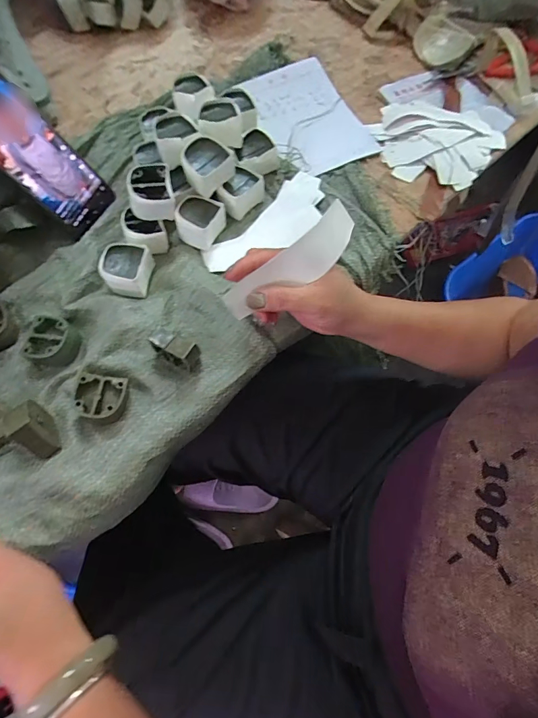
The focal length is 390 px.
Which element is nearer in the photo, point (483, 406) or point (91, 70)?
point (483, 406)

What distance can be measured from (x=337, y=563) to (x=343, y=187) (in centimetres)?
43.0

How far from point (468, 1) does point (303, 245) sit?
534 mm

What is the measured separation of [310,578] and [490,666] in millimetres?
288

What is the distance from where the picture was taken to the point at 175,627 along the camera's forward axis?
1.340ft

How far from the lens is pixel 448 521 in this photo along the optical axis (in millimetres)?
228

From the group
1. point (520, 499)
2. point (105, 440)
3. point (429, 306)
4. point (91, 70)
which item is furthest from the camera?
point (91, 70)

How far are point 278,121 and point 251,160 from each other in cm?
10.2

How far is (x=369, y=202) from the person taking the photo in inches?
17.83

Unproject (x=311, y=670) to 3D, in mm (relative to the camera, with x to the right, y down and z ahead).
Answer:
(42, 303, 379)

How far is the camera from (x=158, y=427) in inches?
14.04

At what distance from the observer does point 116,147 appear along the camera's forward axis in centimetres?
47.7

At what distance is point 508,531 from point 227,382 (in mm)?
248

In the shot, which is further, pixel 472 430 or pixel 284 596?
pixel 284 596

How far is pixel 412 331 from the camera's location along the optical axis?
0.390 m

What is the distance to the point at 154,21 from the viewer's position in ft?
1.913

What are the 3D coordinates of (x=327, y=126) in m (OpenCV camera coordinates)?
(0.078, -0.305, 0.512)

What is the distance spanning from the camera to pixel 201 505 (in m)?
0.966

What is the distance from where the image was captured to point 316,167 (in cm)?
47.4

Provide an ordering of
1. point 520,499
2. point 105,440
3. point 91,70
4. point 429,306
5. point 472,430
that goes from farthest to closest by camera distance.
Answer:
point 91,70 → point 429,306 → point 105,440 → point 472,430 → point 520,499

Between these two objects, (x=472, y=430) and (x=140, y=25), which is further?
(x=140, y=25)

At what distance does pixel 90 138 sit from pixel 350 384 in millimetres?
431

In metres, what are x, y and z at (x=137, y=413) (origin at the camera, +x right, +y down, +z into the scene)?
(-0.123, 0.051, 0.364)
